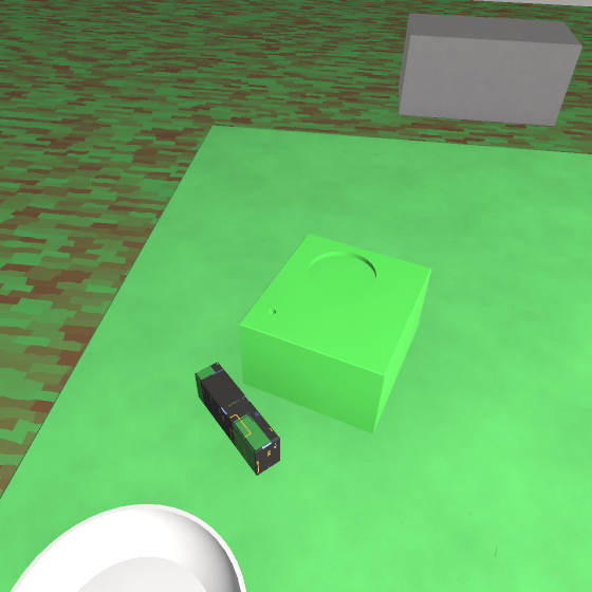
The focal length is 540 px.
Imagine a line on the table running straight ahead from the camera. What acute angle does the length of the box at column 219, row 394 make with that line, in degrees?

37 degrees

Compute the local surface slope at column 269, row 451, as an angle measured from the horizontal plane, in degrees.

89 degrees

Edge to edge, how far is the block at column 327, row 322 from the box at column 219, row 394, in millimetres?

14 mm

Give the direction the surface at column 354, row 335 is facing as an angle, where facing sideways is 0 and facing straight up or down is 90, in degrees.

90 degrees

